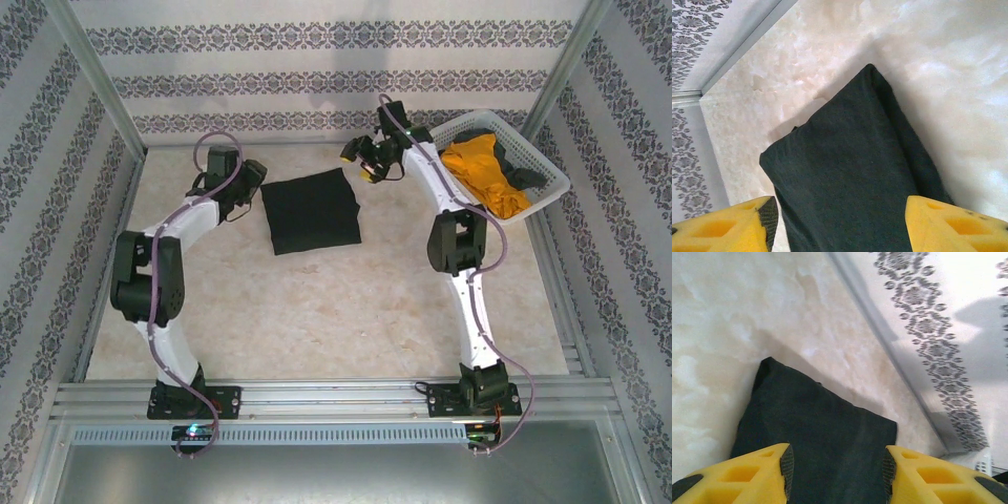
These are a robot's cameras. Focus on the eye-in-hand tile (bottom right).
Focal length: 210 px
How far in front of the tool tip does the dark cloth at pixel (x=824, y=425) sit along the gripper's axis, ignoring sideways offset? Approximately 11.9 cm.
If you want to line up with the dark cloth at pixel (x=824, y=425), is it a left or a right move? Left, judging by the image.
